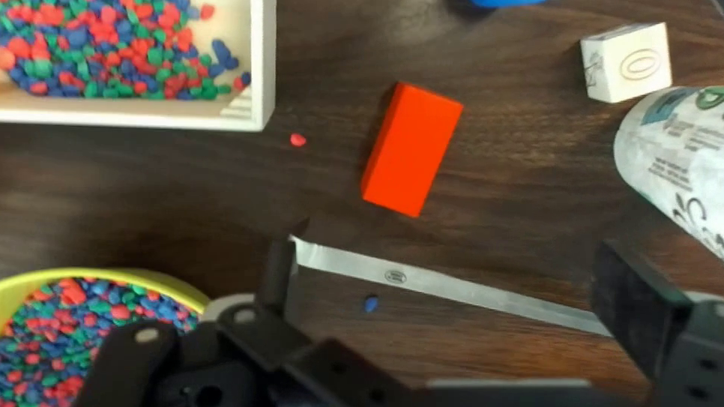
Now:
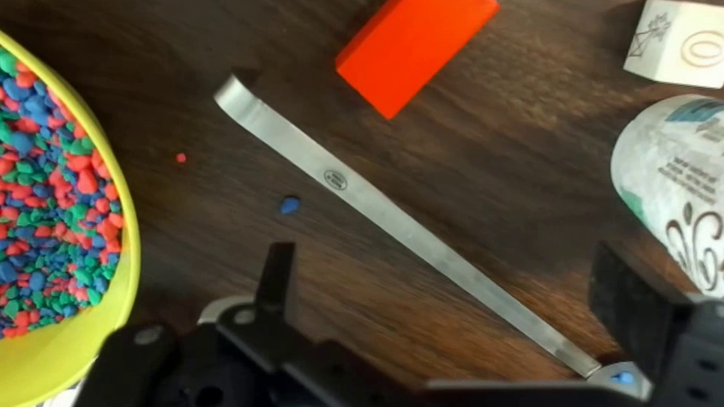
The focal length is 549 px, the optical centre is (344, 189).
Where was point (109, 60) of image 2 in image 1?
[201, 251]
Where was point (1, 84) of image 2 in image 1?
[139, 303]
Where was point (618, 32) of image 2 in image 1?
[571, 72]
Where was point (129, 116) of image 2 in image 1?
[229, 285]
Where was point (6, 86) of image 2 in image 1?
[143, 303]
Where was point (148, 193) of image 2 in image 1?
hidden
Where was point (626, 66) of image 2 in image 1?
[590, 94]
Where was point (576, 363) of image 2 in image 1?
hidden
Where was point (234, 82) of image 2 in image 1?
[292, 238]
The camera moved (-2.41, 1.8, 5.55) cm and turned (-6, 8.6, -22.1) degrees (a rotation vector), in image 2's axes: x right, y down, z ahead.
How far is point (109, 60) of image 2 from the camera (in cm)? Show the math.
Same point in image 1: (201, 251)
Lens distortion: small
Without the rotation = (201, 251) rotated by (6, -8.6, 22.1) degrees = (108, 119)
Disparity in y = 119 - 60 = 59 px
Pixels from centre = 119 - 189 = -70 px
Depth = (focal length * move down - pixels from centre * move ahead) / disparity = (549 * 1.8 - (-70) * 5.55) / 59 = (988.2 - (-388.5)) / 59 = 1376.7 / 59 = 23.3 cm
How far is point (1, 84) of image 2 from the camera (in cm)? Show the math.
Same point in image 1: (139, 303)
Lens distortion: small
Without the rotation = (139, 303) rotated by (6, -8.6, 22.1) degrees = (24, 145)
Disparity in y = 145 - 84 = 61 px
Pixels from centre = 145 - 189 = -44 px
Depth = (focal length * move down - pixels from centre * move ahead) / disparity = (549 * 1.8 - (-44) * 5.55) / 61 = (988.2 - (-244.2)) / 61 = 1232.4 / 61 = 20.2 cm
